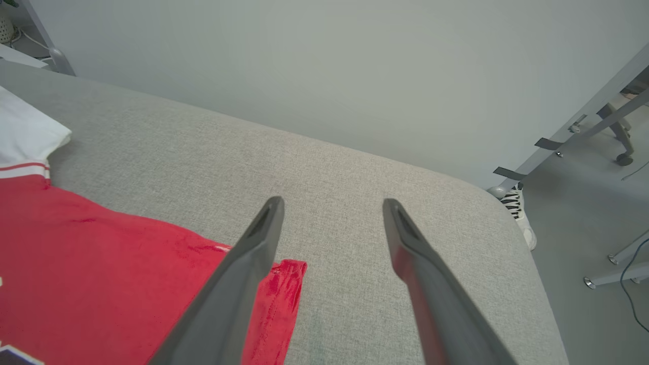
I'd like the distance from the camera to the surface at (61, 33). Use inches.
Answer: Around 22.9 in
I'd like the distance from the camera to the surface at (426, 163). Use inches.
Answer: Around 23.0 in
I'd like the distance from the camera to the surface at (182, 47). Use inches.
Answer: Around 20.7 in
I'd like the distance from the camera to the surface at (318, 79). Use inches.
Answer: Around 19.7 in
